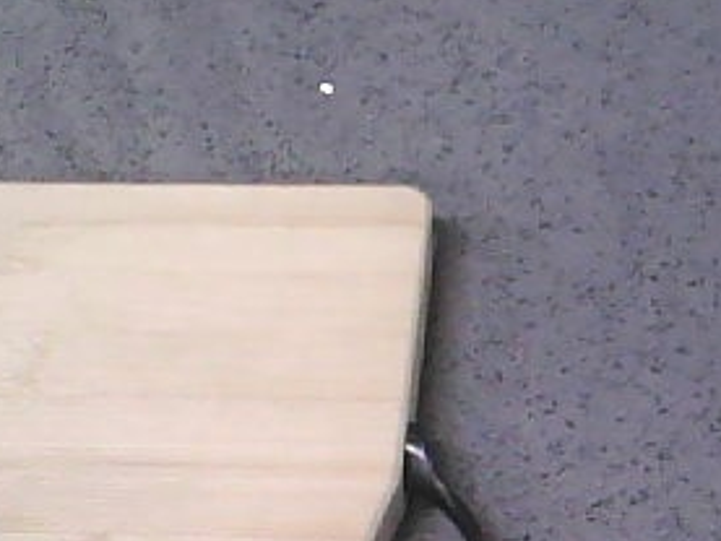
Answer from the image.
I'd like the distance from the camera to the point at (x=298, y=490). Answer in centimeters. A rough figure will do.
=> 31 centimeters
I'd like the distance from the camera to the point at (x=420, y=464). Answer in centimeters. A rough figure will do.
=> 31 centimeters
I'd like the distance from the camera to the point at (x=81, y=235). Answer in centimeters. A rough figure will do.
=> 37 centimeters
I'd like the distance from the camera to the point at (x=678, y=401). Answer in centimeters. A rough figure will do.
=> 33 centimeters
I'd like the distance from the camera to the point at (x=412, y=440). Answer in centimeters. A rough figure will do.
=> 32 centimeters
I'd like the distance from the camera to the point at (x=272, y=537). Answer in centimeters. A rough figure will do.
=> 30 centimeters
